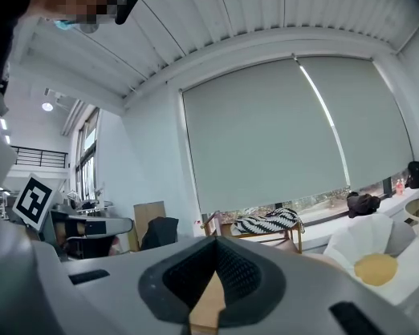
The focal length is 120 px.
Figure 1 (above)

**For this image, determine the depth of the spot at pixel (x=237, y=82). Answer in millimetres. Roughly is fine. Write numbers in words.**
One thousand four hundred fourteen millimetres.

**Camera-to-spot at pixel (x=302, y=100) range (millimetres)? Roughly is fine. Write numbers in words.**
One thousand ninety-three millimetres.

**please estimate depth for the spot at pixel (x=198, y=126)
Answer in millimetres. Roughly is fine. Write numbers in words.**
One thousand five hundred fifty-four millimetres.

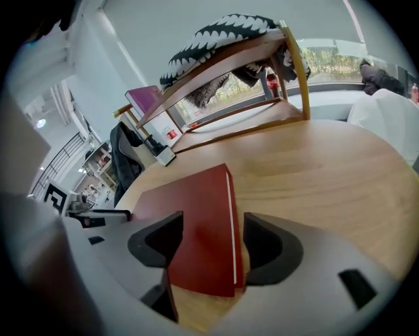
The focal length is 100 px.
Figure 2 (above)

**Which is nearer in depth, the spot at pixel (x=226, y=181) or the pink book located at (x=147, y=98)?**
The spot at pixel (x=226, y=181).

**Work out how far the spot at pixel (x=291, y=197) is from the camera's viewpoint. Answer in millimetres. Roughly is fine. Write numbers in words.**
One hundred seven millimetres.

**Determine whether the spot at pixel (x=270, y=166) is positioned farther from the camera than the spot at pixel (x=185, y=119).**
No.

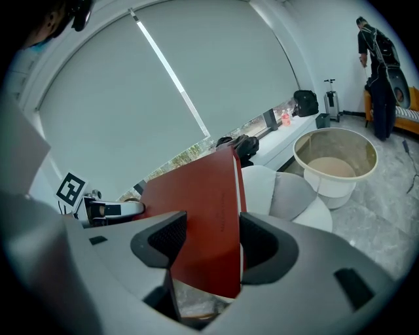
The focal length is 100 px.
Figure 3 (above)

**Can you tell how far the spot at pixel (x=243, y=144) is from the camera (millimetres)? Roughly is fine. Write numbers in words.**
Eight hundred twenty-seven millimetres.

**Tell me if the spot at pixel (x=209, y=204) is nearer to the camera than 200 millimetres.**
Yes.

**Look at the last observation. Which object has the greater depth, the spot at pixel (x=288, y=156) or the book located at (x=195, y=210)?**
The spot at pixel (x=288, y=156).

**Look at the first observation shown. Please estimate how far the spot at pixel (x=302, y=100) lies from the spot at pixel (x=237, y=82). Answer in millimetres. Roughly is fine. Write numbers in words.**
Eight hundred fifty-one millimetres.

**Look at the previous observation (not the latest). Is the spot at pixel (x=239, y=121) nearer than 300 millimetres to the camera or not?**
No.

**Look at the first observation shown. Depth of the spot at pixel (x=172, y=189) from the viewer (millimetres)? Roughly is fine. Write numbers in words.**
One thousand three hundred seventy-two millimetres.

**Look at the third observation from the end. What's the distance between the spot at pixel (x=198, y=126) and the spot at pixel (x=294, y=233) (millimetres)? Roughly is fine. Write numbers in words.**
One thousand seven hundred four millimetres.

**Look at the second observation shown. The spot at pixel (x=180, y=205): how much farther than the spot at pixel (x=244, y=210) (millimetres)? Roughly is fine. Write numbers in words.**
Twenty-two millimetres.

